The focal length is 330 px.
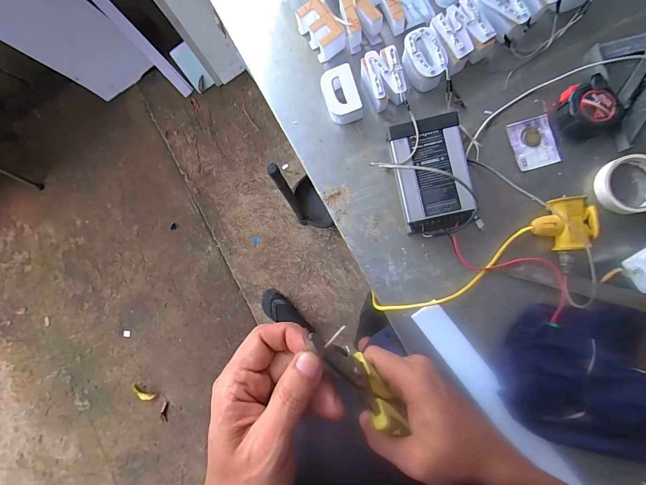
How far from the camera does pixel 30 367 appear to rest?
1.545 meters

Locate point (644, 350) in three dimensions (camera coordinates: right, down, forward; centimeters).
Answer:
(47.6, 16.0, 48.6)

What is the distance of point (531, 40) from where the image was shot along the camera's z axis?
1.876 feet

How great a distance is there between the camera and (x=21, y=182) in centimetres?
156.6

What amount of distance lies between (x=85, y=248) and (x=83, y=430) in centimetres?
83.0

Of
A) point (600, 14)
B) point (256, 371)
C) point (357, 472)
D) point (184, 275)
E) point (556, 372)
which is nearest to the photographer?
point (256, 371)

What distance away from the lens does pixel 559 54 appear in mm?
560

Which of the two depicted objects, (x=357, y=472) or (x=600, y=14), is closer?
(x=357, y=472)

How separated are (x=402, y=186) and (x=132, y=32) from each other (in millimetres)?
1454

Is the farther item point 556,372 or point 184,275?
point 184,275

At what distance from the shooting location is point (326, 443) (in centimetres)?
30.2

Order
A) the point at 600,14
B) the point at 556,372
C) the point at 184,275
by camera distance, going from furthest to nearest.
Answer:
the point at 184,275
the point at 600,14
the point at 556,372

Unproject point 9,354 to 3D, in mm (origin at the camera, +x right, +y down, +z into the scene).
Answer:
(-1504, 538, 1573)

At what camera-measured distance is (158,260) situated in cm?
148.8

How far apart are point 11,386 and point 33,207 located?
860 mm

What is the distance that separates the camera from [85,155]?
1569mm

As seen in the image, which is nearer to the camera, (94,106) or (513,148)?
(513,148)

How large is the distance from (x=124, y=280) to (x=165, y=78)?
0.937m

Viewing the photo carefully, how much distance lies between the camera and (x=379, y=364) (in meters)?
0.266

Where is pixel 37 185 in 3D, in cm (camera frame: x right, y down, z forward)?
(-135.9, -27.1, 156.3)

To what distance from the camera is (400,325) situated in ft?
1.848

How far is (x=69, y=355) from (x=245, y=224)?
1.062 metres

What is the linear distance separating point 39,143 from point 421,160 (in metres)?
1.856
